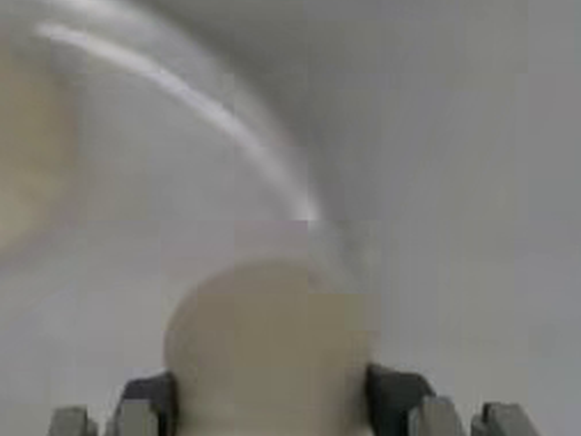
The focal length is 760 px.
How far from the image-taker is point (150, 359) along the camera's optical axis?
0.291m

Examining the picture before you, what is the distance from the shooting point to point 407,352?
0.333m

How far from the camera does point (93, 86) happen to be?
277 millimetres

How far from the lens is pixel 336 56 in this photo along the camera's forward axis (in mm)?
319

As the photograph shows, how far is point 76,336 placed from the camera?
283 mm

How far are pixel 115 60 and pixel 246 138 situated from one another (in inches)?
2.22

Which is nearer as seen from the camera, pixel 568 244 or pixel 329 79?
pixel 329 79

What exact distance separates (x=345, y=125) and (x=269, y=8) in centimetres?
5.7

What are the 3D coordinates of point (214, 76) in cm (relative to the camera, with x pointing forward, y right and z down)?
(28.0, -2.9, -5.2)

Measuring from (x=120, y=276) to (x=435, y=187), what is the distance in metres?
0.142

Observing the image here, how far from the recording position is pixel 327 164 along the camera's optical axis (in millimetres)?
317

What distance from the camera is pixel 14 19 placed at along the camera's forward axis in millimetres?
262

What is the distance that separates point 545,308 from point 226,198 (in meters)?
0.163

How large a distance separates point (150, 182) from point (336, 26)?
10.3 centimetres

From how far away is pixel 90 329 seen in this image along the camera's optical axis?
0.934ft

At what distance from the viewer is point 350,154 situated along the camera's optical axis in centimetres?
32.1

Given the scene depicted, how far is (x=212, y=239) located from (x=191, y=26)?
0.278 feet

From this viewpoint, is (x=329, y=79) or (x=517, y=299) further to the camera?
(x=517, y=299)

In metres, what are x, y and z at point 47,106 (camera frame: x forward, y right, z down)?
(0.273, -0.090, -0.041)

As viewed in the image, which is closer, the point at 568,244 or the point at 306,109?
the point at 306,109

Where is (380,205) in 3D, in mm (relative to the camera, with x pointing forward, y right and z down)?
(326, 37, -5)
